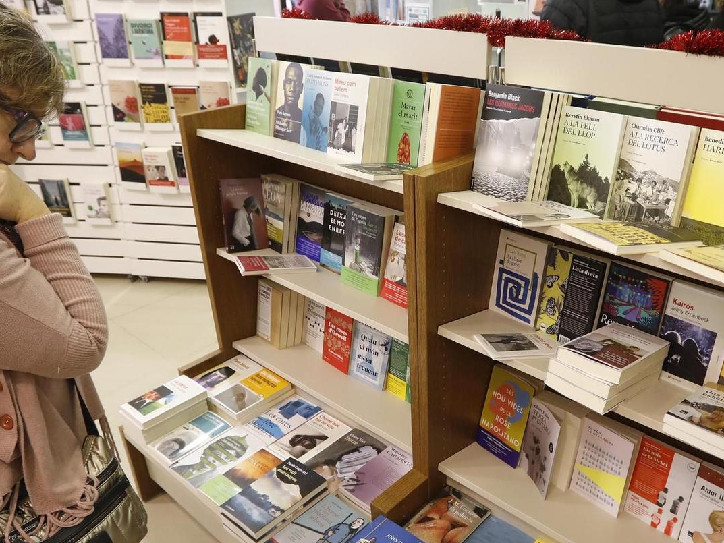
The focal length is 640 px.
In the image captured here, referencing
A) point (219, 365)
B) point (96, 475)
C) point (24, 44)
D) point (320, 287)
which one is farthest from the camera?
point (219, 365)

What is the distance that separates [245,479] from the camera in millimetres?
2222

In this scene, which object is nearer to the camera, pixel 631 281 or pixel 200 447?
pixel 631 281

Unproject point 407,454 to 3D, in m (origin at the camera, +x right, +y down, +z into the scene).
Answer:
(0.17, 0.64, 2.23)

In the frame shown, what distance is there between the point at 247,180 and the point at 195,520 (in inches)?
52.1

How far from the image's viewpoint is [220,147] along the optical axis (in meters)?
2.47

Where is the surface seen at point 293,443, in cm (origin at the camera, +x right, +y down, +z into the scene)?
(-24, 63, 237)

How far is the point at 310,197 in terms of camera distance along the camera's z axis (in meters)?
2.47

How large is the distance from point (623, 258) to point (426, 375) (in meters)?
0.62

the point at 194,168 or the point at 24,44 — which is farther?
the point at 194,168

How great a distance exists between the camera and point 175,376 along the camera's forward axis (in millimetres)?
3475

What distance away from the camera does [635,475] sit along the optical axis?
1664 millimetres

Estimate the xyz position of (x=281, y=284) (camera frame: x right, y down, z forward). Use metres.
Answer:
(-0.30, 0.05, 2.53)

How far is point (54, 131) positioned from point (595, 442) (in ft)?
12.2

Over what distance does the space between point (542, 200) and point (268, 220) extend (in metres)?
1.33

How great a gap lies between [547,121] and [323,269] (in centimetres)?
114

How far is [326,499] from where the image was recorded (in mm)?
2148

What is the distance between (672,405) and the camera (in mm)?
1382

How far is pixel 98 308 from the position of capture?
50.3 inches

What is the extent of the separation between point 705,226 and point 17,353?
1.35 m

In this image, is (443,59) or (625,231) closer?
(625,231)

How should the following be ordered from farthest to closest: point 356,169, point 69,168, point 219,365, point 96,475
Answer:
point 69,168 → point 219,365 → point 356,169 → point 96,475

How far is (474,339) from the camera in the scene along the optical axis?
1.68m
